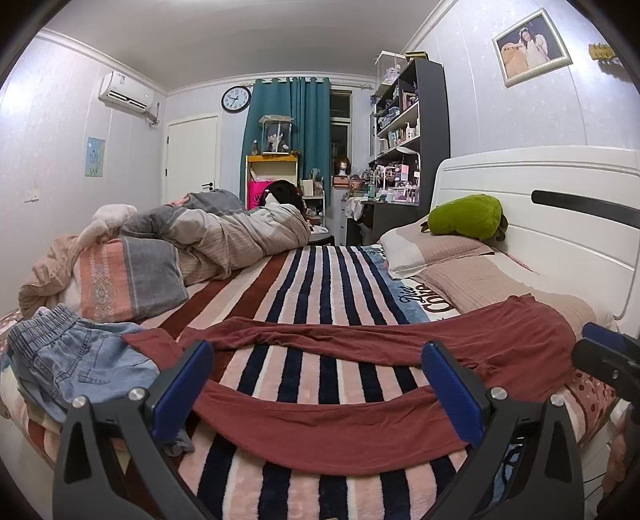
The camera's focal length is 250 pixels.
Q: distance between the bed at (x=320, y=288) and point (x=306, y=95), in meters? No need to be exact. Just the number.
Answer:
2.88
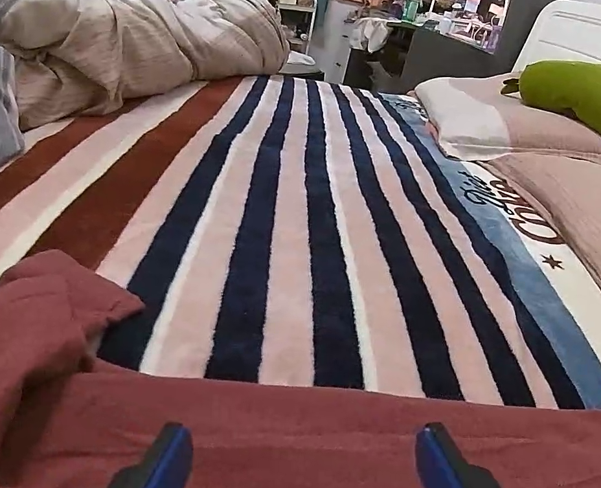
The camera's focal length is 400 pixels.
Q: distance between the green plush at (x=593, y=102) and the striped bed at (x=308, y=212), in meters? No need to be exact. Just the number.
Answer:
0.75
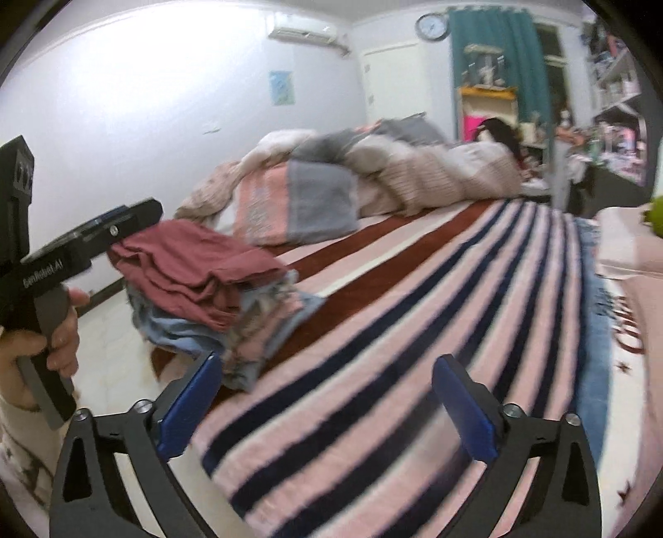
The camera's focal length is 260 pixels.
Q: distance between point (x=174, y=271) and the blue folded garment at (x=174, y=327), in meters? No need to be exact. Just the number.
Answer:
0.10
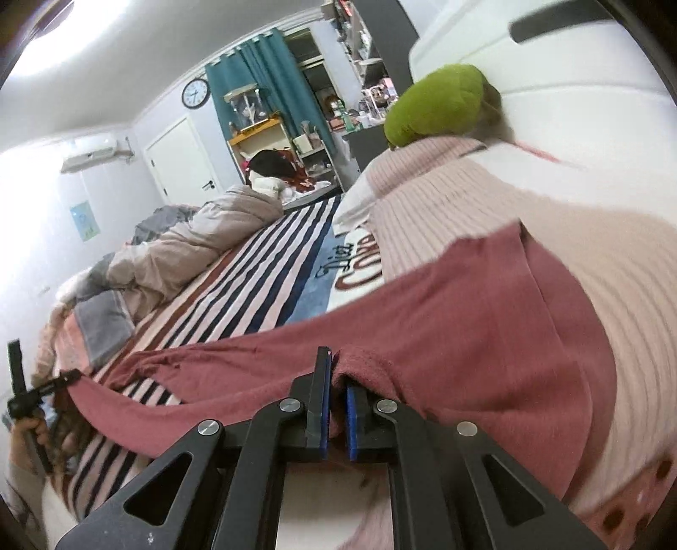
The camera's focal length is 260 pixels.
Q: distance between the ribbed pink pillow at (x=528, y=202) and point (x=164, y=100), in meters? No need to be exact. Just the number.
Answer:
3.90
